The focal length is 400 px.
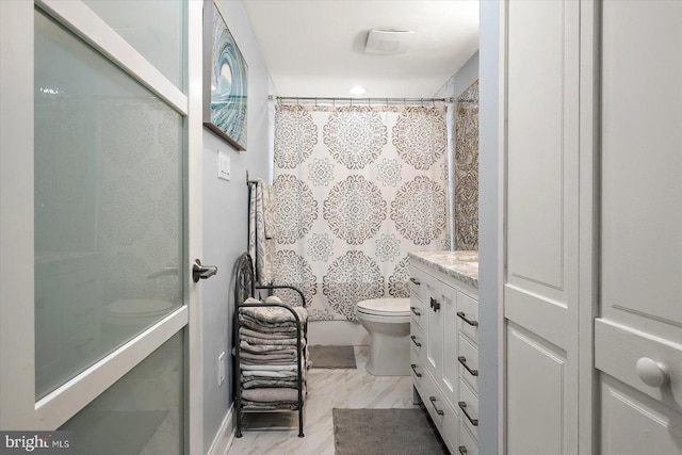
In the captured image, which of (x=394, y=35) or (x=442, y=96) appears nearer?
(x=394, y=35)

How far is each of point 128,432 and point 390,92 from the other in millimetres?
3551

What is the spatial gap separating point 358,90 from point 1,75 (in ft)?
11.4

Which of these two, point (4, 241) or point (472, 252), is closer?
point (4, 241)

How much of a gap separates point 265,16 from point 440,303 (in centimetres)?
196

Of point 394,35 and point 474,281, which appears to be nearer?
point 474,281

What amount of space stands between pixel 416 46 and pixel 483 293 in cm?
214

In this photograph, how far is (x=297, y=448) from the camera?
1.92m

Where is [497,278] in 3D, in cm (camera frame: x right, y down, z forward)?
(46, 15, 117)

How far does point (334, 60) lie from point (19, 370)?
9.77 ft

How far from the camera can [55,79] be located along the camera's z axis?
552 mm

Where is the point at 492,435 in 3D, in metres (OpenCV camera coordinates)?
(0.46, 0.63, 1.21)

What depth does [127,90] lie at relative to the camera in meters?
0.75

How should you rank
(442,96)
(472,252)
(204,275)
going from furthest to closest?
(442,96) > (472,252) > (204,275)

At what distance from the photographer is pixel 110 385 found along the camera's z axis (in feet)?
2.24

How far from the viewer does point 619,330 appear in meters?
0.67

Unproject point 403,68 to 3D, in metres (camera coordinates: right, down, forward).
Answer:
(0.50, -1.28, 3.21)

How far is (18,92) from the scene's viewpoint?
0.46 metres

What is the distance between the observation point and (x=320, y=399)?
247 centimetres

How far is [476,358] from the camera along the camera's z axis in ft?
4.57

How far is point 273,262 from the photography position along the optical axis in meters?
2.93

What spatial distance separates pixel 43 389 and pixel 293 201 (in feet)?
9.42

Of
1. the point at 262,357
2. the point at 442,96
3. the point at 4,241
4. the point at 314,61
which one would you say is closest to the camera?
the point at 4,241
